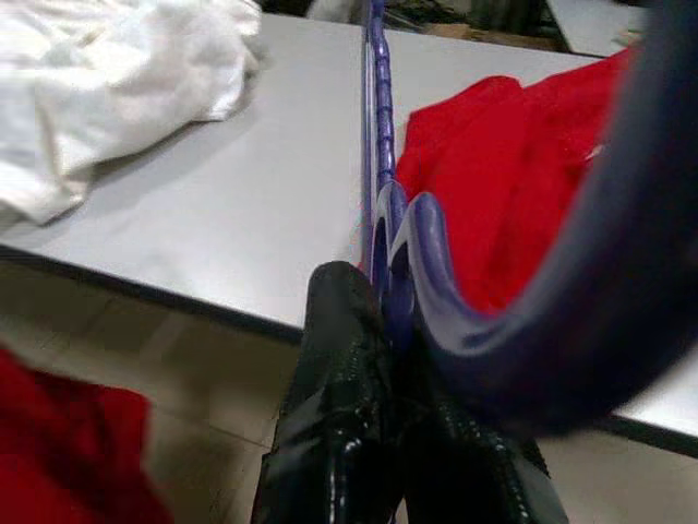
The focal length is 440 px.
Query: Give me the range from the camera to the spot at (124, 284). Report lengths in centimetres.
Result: Roughly 27.8 centimetres.
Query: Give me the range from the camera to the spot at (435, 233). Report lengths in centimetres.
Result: Roughly 7.7 centimetres.
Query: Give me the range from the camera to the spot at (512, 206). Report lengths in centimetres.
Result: Roughly 28.9 centimetres.
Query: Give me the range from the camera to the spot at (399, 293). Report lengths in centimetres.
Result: Roughly 8.3 centimetres.
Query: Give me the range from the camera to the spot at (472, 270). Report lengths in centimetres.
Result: Roughly 24.5 centimetres.
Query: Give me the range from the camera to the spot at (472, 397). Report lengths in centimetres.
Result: Roughly 6.9 centimetres.
